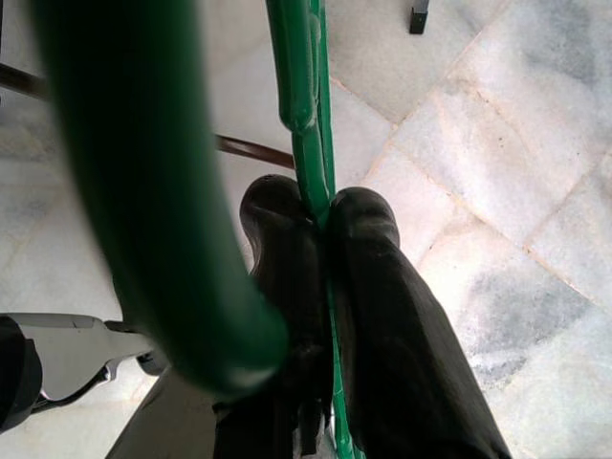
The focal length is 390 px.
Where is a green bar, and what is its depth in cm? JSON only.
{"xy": [126, 76], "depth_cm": 5.3}
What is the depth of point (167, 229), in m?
0.060
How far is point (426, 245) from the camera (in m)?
0.627
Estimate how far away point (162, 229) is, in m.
0.060
